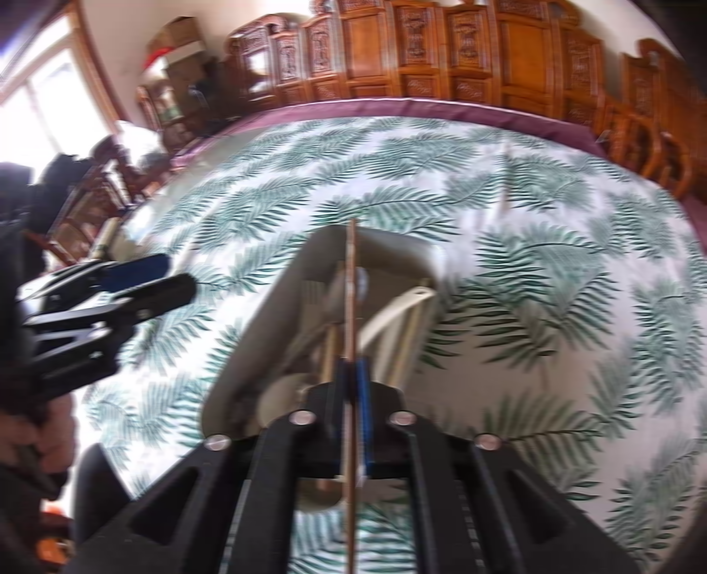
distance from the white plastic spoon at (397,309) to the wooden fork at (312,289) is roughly 8.5cm
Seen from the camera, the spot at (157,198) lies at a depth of 58.8cm.
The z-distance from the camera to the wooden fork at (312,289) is 25.1cm.
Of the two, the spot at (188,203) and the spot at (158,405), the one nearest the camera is the spot at (158,405).
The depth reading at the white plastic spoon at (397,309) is 21.0cm.
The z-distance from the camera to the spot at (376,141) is 44.7cm.
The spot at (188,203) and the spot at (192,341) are 37.5cm apart.
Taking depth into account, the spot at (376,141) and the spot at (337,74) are 98.7cm apart.
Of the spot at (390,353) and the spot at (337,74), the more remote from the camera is the spot at (337,74).
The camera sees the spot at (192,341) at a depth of 27.0cm.
